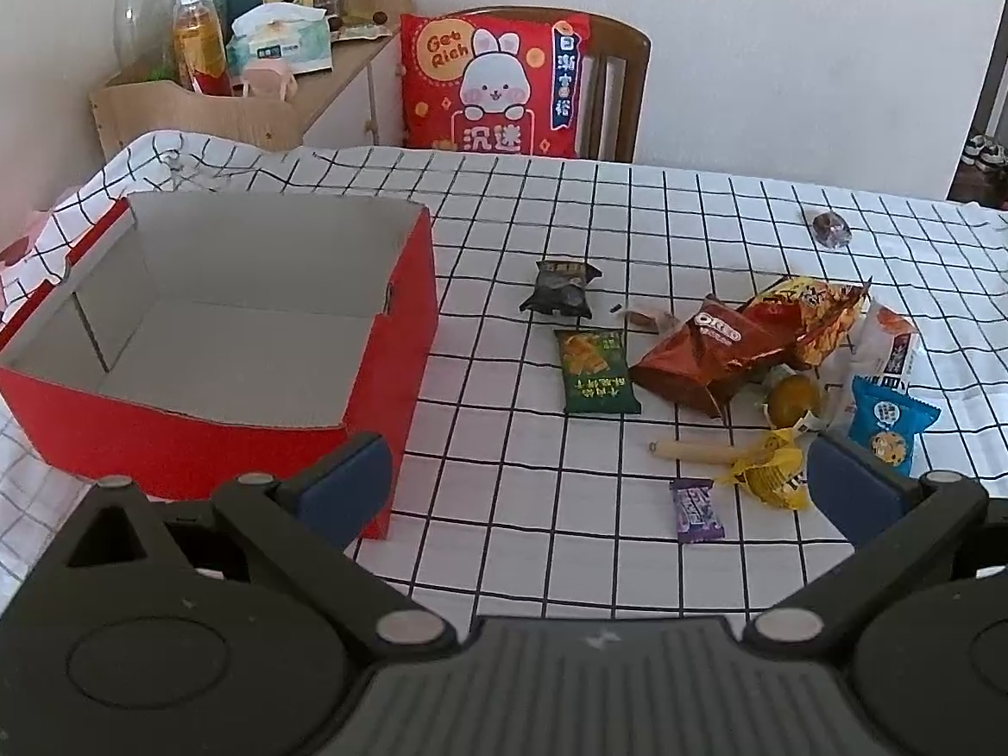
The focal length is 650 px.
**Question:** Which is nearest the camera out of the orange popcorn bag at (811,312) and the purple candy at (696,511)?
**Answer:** purple candy

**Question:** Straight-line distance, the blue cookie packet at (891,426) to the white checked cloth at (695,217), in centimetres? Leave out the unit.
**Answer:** 32.4

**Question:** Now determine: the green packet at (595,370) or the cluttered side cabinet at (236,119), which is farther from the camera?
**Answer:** cluttered side cabinet

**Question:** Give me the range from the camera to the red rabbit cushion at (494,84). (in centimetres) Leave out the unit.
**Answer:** 113.1

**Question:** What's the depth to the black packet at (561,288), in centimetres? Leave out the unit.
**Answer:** 50.9

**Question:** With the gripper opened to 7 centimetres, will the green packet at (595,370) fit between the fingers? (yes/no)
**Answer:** Yes.

